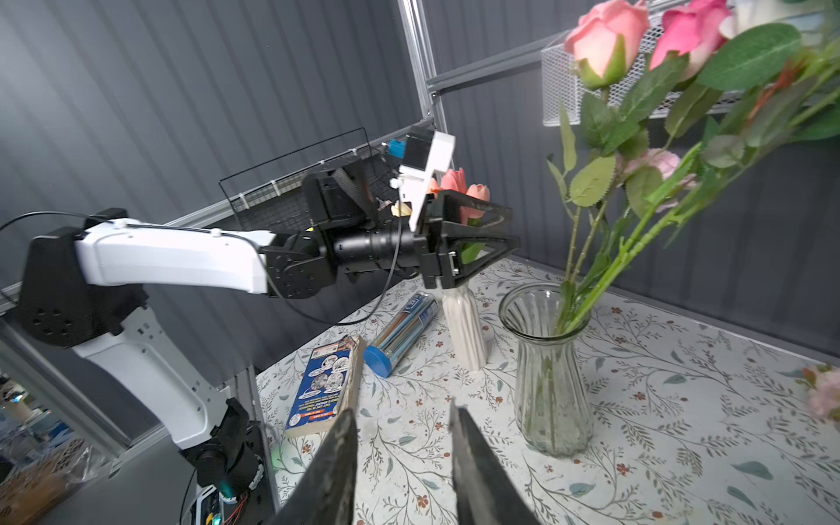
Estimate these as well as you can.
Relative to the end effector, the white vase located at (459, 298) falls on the right.
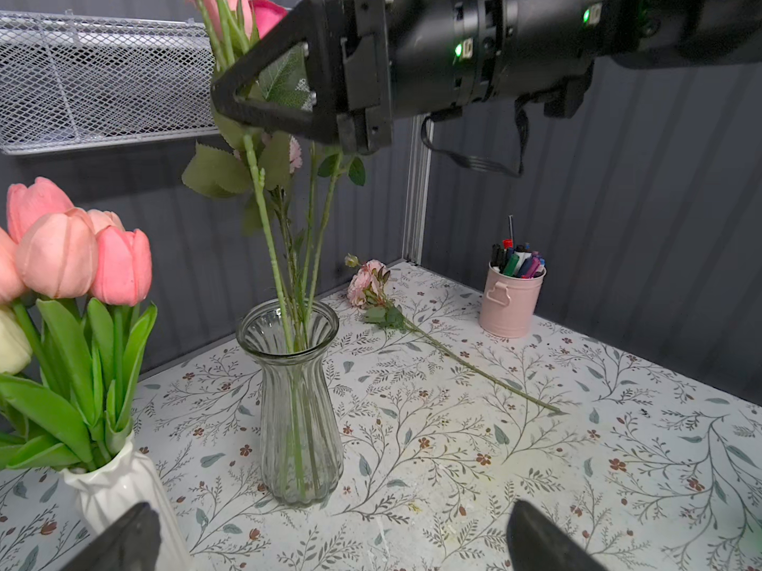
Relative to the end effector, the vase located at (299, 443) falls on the left.
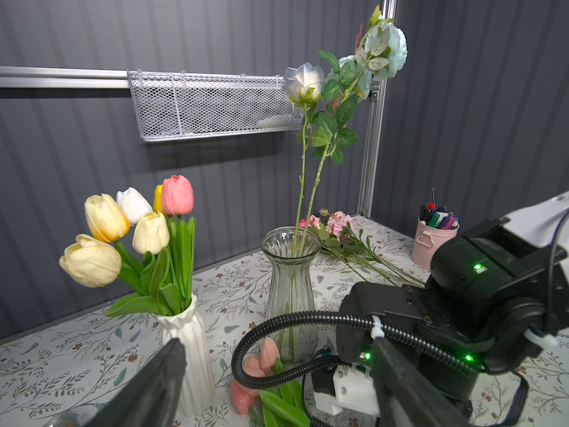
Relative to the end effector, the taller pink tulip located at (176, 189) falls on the left.
